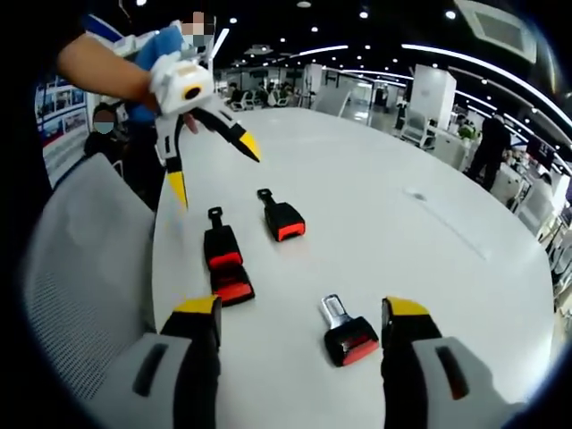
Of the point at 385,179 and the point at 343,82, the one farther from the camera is the point at 343,82.
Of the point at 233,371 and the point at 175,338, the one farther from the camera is the point at 233,371.
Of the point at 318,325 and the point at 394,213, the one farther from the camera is the point at 394,213.
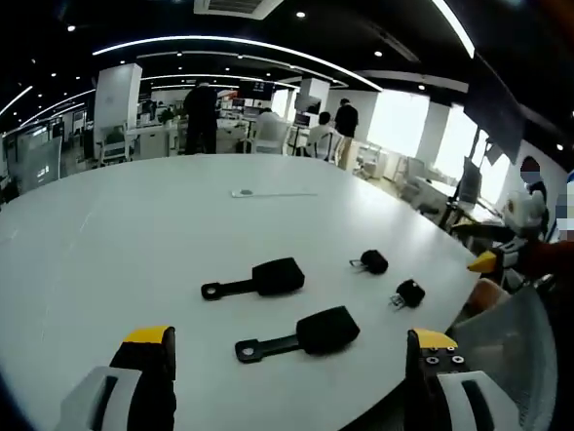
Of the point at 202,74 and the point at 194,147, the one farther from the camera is the point at 202,74.
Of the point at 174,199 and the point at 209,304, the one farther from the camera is the point at 174,199.
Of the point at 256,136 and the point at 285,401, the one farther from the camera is the point at 256,136.
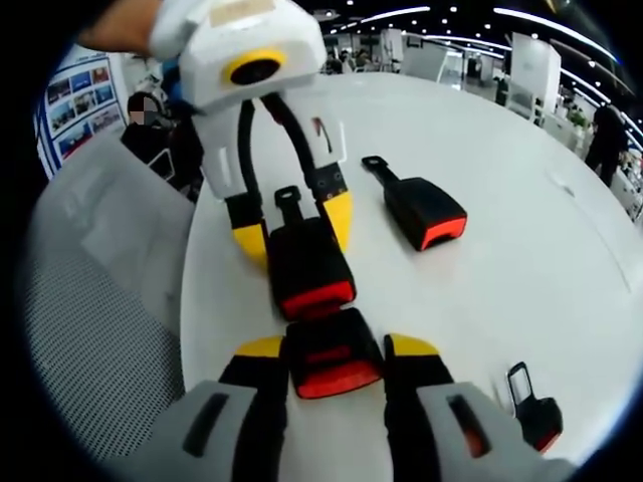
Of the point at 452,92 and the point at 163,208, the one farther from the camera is the point at 452,92.
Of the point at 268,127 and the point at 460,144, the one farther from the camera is the point at 268,127.
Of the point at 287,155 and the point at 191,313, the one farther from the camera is the point at 287,155.
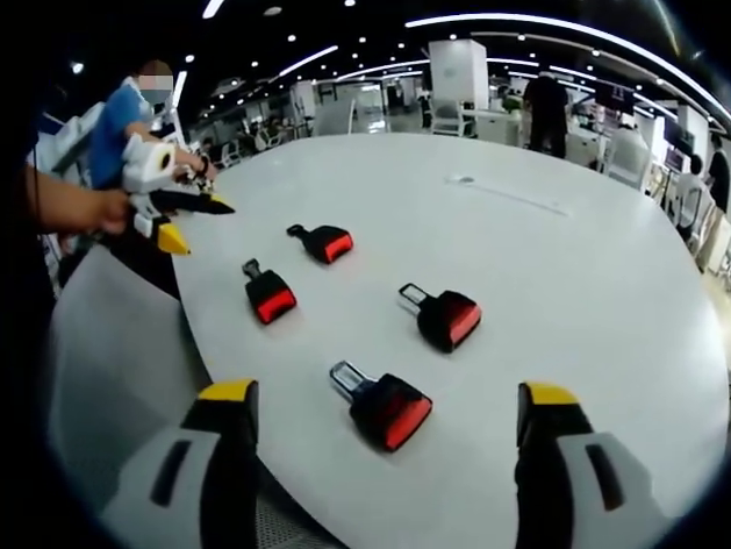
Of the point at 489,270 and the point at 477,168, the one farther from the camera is the point at 477,168.
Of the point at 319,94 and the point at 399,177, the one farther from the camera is the point at 319,94.
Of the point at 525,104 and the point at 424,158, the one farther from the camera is the point at 525,104.
